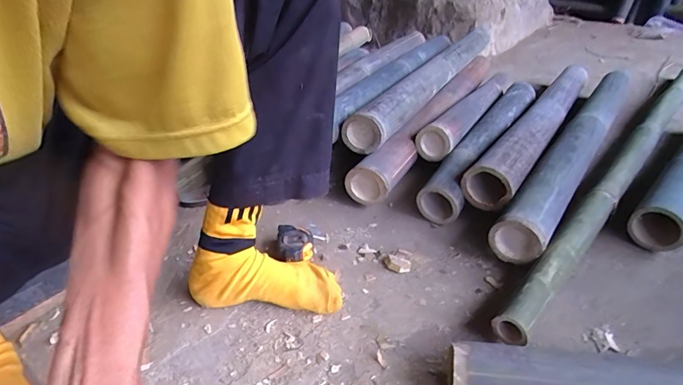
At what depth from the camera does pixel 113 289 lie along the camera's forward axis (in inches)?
10.30

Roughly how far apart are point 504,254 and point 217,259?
40.0 centimetres

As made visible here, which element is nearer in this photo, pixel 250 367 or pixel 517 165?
pixel 250 367

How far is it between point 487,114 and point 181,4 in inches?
31.94

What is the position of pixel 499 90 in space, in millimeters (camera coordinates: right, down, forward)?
(431, -278, 1098)

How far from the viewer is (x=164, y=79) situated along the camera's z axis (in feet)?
0.819

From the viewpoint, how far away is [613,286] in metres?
0.552

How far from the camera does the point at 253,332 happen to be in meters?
0.532

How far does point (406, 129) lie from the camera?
824mm

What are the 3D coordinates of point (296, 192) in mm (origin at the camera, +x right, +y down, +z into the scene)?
(-58, 0, 514)

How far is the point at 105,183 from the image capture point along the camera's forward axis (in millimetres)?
303

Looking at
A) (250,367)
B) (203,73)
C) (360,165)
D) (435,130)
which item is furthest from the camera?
(435,130)

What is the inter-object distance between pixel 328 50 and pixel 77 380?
1.209 ft

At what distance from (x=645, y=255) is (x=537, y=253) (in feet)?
0.563

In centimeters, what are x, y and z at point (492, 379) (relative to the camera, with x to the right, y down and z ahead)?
(15.1, 18.7, 40.2)

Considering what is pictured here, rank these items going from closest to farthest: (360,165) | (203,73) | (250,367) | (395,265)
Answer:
(203,73), (250,367), (395,265), (360,165)

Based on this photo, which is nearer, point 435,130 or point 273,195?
point 273,195

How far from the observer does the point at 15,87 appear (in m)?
0.223

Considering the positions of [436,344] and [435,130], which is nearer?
[436,344]

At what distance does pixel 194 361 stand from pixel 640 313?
0.559m

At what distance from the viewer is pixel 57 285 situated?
1.839 ft

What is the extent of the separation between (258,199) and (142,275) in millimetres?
242

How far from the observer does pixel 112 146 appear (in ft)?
0.970
